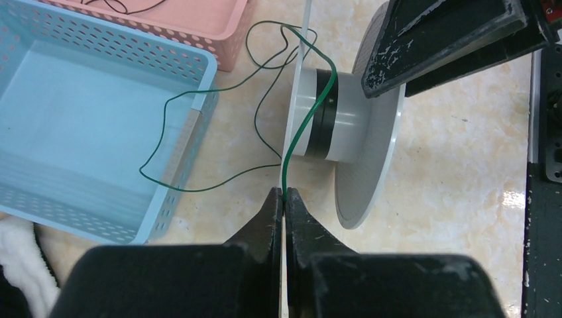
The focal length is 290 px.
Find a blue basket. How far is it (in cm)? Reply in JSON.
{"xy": [92, 73], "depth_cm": 37.7}
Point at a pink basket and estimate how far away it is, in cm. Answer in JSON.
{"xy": [205, 24], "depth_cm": 39.9}
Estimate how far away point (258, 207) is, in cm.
34.6
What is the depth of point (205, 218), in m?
0.341
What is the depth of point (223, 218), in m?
0.342
